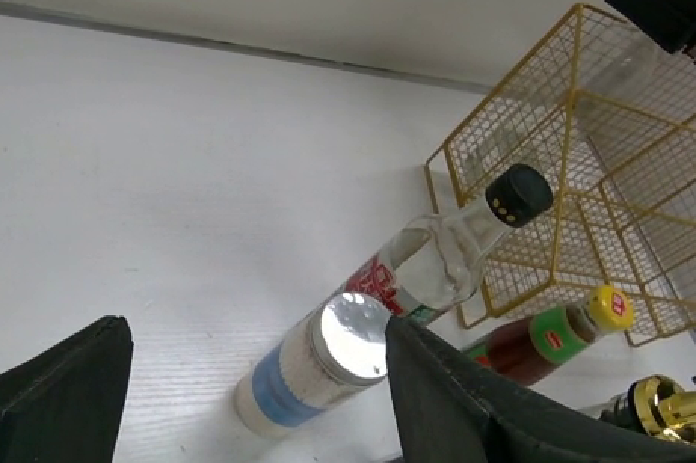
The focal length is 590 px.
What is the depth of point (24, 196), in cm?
47.0
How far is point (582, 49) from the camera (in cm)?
55.5
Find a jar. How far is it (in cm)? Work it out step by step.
Pixel: (331, 356)
Edges: (293, 327), (337, 405)
Size in the image = √((337 − 293)² + (405 − 327)²) = 90 px
Actual size ≈ 5.5 cm
Distance = focal length × actual size / size in the image = 590 × 5.5 / 90 = 36.1 cm
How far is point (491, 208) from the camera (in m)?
0.333
